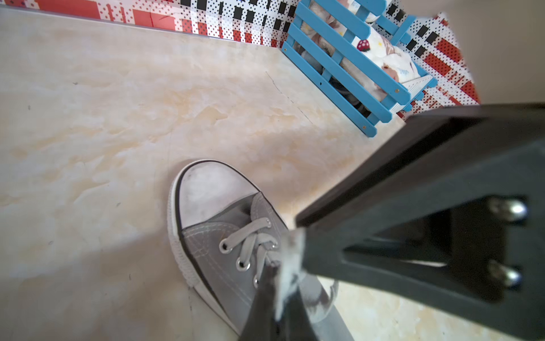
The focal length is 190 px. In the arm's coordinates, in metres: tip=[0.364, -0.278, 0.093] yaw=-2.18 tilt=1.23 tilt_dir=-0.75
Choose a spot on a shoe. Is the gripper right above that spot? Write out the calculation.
Shoe: at (228, 228)
Going straight down, the gripper lands at: (252, 294)
Gap right in the picture ≈ -0.022 m
Gap up in the picture ≈ 0.038 m
Picture right, in the arm's axes = (cos(yaw), sin(yaw)) = (cos(-2.18), sin(-2.18)) = (-0.572, -0.820)
Picture up, in the arm's axes = (-sin(yaw), cos(yaw)) = (0.820, -0.572)
Move = gap right * picture right + gap up * picture up = -0.022 * (-0.572, -0.820) + 0.038 * (0.820, -0.572) = (0.044, -0.004) m
New position = tip + move = (0.364, -0.278) + (0.044, -0.004) = (0.408, -0.282) m
Length of the move = sqrt(0.044^2 + (-0.004)^2) = 0.044 m
Lined up (within 0.02 m)? 0.044 >= 0.02, so no
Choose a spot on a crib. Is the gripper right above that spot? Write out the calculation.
Crib: at (406, 93)
Going straight down, the gripper lands at: (252, 294)
Gap right in the picture ≈ 0.230 m
Gap up in the picture ≈ 0.284 m
Picture right, in the arm's axes = (cos(yaw), sin(yaw)) = (cos(-2.18), sin(-2.18)) = (-0.572, -0.820)
Picture up, in the arm's axes = (-sin(yaw), cos(yaw)) = (0.820, -0.572)
Move = gap right * picture right + gap up * picture up = 0.230 * (-0.572, -0.820) + 0.284 * (0.820, -0.572) = (0.101, -0.351) m
New position = tip + move = (0.364, -0.278) + (0.101, -0.351) = (0.465, -0.629) m
Length of the move = sqrt(0.101^2 + (-0.351)^2) = 0.365 m
Lined up (within 0.02 m)? 0.365 >= 0.02, so no
